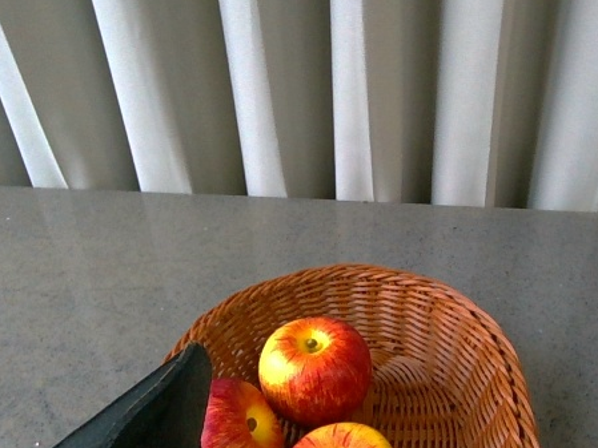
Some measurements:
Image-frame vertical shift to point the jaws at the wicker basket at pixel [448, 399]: down
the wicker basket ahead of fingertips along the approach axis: 20.3 centimeters
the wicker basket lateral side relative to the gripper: right
